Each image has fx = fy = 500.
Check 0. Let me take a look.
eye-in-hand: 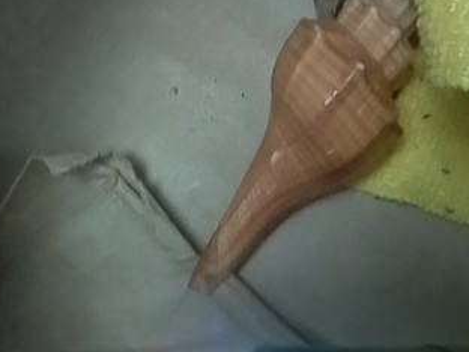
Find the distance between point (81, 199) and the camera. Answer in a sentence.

It's 13.7 centimetres away.

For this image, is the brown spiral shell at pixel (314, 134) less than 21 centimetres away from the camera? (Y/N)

Y

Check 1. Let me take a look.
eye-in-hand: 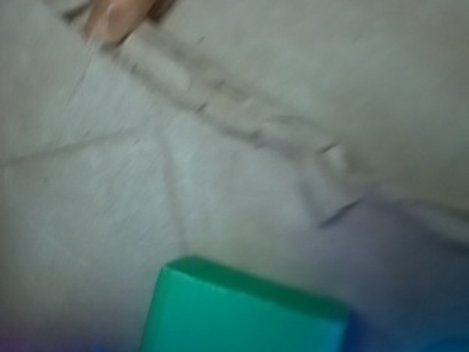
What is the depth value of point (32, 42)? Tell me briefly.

Looks like 9.8 centimetres.

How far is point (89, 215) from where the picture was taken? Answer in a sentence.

The camera is 9.6 centimetres from point (89, 215).

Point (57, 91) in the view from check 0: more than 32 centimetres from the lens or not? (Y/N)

N

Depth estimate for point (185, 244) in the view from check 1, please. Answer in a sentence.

It's about 9.4 centimetres away.

